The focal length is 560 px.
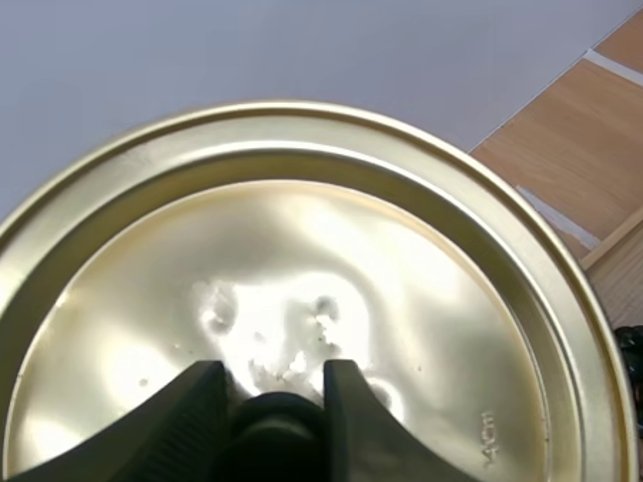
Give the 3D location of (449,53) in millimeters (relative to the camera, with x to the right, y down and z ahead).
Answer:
(96, -140, 414)

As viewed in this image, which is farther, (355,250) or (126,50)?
(126,50)

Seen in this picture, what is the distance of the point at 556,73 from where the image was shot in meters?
0.522

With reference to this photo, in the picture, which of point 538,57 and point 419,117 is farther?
point 538,57

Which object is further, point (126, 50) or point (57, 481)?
point (126, 50)

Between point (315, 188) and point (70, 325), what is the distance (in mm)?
83

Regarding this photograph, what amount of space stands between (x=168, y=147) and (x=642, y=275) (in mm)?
363

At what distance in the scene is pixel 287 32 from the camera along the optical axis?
1.042 feet

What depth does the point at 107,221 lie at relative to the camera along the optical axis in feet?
0.543

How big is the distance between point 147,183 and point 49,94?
129 mm

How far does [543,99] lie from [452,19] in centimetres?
17.2

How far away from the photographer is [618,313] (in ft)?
1.263

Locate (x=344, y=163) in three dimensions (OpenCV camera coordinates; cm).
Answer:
(0.7, -2.3, 16.6)

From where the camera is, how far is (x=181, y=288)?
164 mm

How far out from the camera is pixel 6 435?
0.517ft

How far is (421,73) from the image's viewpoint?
408 mm

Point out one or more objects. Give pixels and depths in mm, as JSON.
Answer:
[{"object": "gold lid", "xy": [344, 273], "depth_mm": 165}]

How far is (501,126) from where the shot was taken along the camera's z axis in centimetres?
51.6
